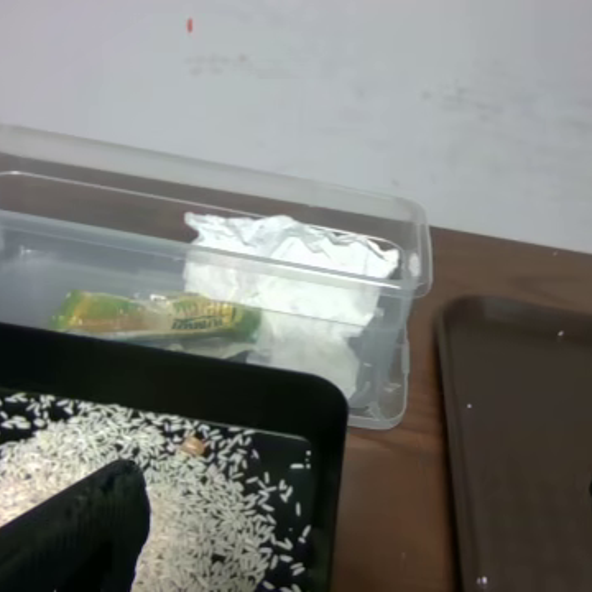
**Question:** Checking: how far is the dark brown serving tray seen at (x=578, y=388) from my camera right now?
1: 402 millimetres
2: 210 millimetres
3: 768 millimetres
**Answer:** 1

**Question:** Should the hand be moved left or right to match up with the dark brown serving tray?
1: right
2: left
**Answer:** 1

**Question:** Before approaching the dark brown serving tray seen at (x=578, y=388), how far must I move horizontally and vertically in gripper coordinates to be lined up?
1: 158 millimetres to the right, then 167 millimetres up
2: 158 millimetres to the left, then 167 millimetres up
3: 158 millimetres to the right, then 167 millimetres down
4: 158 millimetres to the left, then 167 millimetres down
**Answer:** 3

